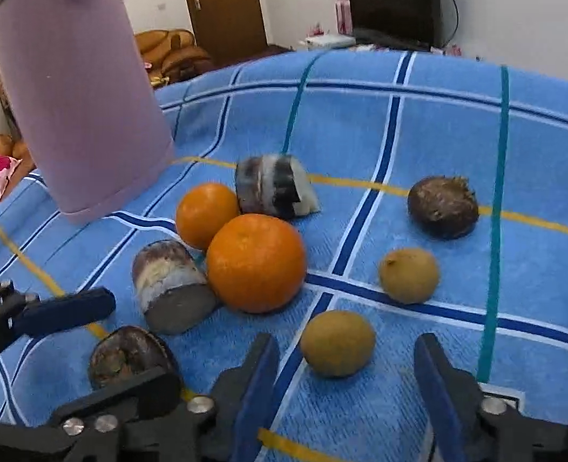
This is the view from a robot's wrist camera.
Between the surface at 363,225 and the surface at 562,57, the object deeper in the scene is the surface at 562,57.
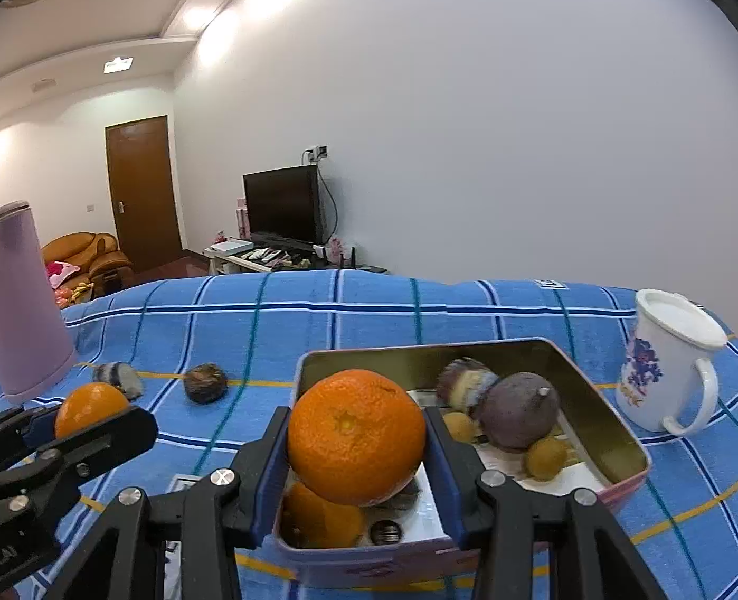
Between the surface at 232,181 and the surface at 173,577, the object deeper in the scene is the surface at 232,181.
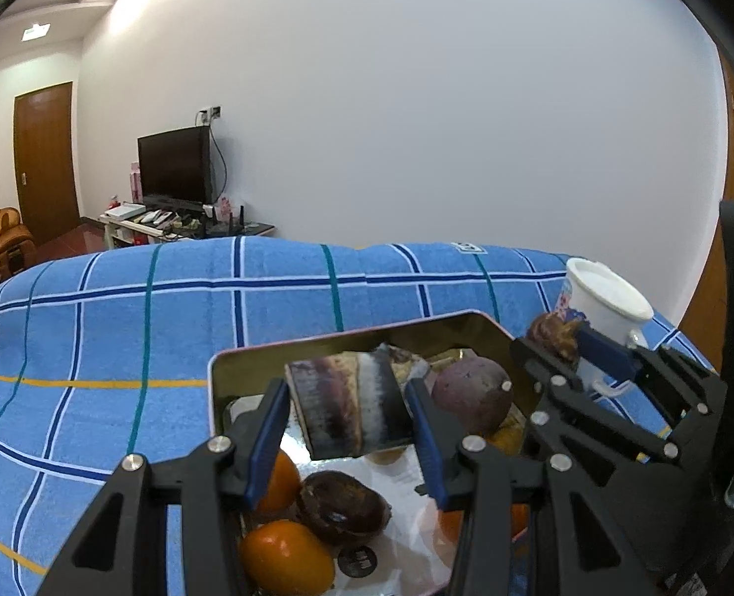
Between the surface at 104,189 and the surface at 388,236, the object deeper in the scene is the surface at 104,189.
